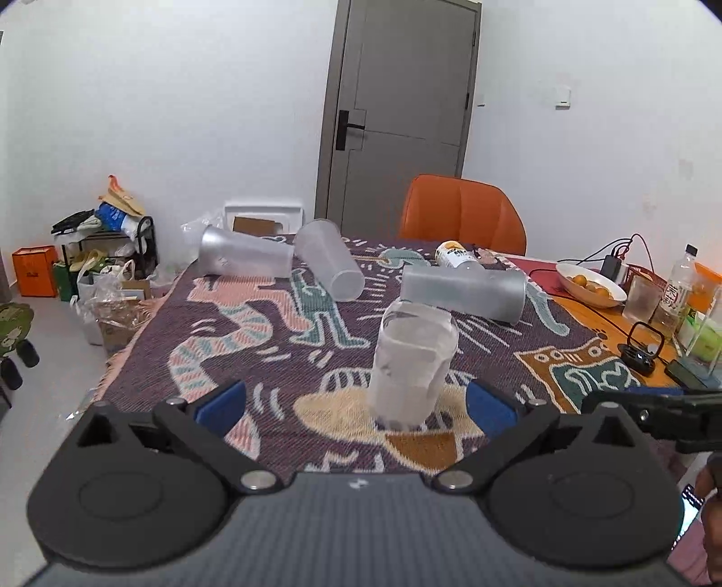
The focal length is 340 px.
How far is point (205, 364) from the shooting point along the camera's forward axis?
336 millimetres

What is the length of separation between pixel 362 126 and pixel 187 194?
3.534 ft

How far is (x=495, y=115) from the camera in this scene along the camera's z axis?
1.513 metres

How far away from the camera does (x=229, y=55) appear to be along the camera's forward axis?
54.05 inches

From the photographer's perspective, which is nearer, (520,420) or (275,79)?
(520,420)

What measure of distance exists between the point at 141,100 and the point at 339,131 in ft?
3.943

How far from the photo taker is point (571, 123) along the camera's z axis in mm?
1004

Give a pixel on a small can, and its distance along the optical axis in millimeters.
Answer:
(453, 254), 582 millimeters

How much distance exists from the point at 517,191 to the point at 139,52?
221.5 cm

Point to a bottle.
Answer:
(677, 294)

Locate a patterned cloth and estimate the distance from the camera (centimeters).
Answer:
(280, 325), 41.9 centimeters

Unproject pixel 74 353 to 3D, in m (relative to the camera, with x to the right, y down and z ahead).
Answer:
(-1.449, 0.265, 1.245)

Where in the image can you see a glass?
(640, 300)

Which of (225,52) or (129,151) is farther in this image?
(129,151)

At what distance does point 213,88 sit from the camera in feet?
4.754

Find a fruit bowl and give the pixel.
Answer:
(591, 284)

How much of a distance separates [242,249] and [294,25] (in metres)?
1.681

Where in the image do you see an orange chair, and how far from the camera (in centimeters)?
(462,214), 108.2 centimeters

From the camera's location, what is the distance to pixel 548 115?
1.125 m

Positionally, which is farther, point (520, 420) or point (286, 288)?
point (286, 288)

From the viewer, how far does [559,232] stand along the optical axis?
116.4 centimetres

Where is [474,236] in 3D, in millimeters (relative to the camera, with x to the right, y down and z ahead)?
(397, -222, 1093)

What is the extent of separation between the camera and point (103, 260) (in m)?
1.495
